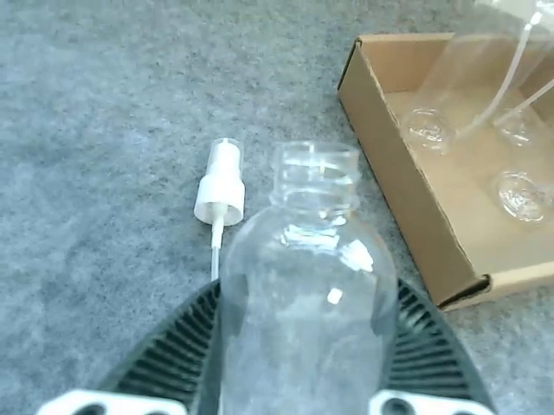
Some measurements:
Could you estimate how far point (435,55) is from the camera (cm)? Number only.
24.6
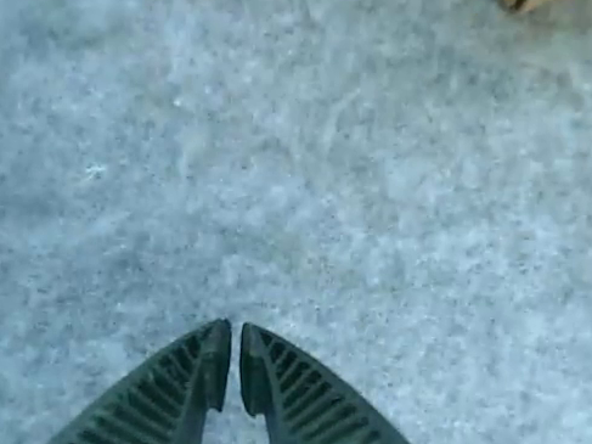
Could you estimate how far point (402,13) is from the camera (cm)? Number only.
15.1
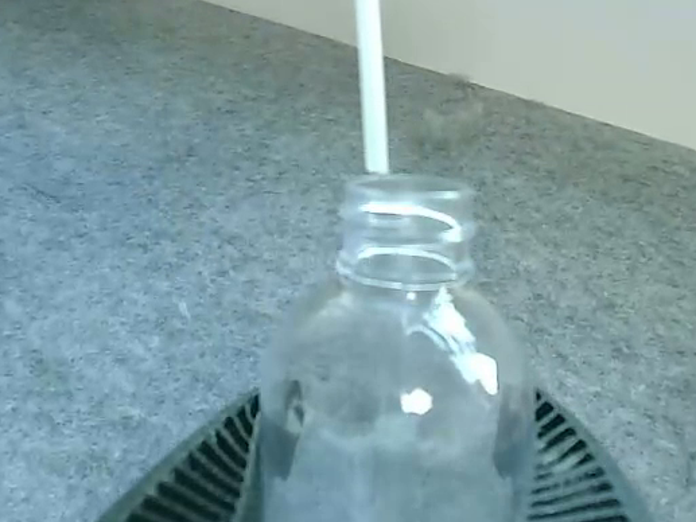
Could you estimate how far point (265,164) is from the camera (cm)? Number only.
37.5
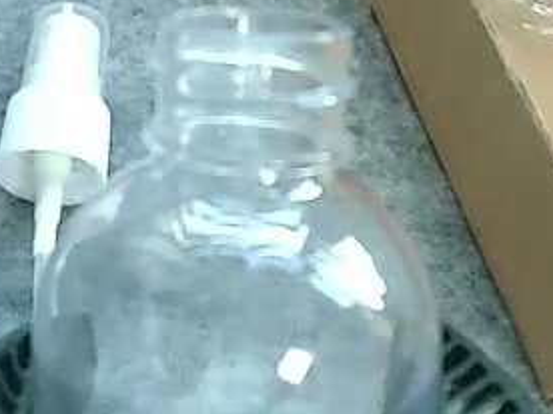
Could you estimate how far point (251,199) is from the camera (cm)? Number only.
11.3
